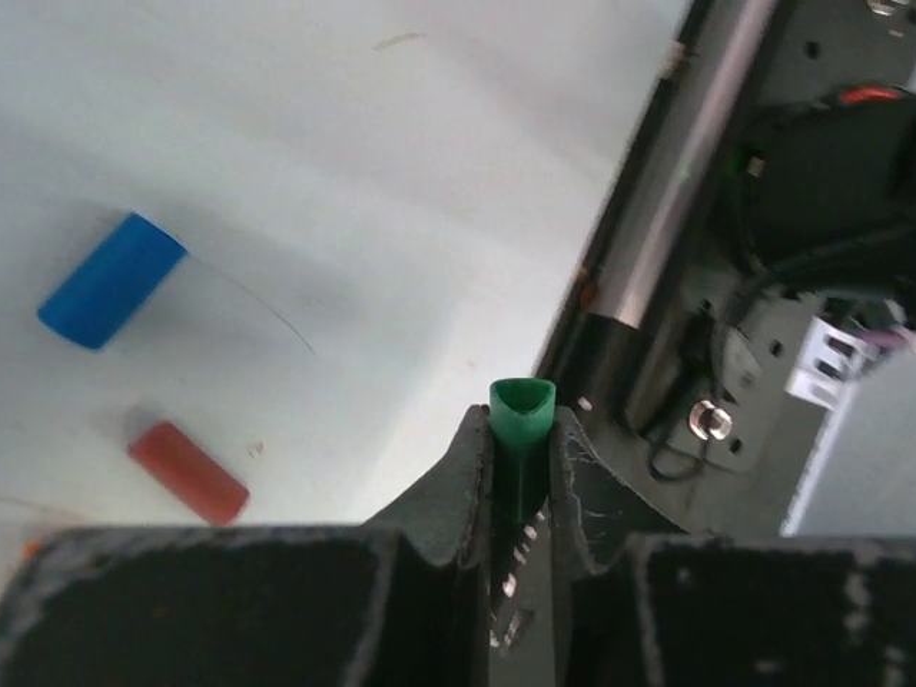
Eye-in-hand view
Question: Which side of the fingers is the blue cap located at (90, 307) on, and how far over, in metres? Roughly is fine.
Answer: 0.10 metres to the left.

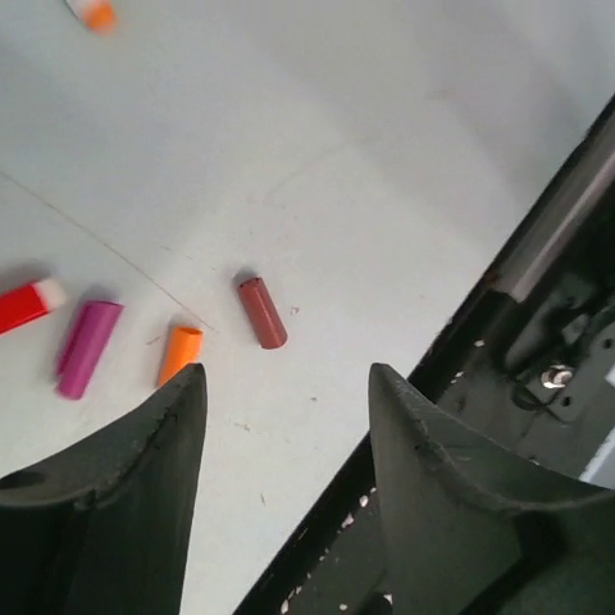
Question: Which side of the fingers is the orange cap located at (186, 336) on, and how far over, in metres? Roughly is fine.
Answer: 0.04 metres to the left.

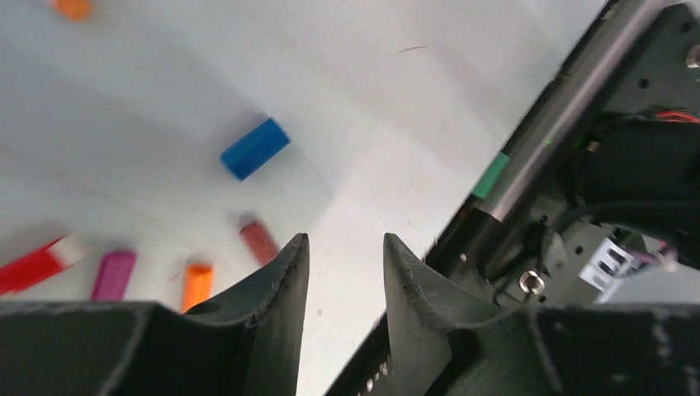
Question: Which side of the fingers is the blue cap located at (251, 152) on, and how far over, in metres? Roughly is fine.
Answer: 0.04 metres to the left.

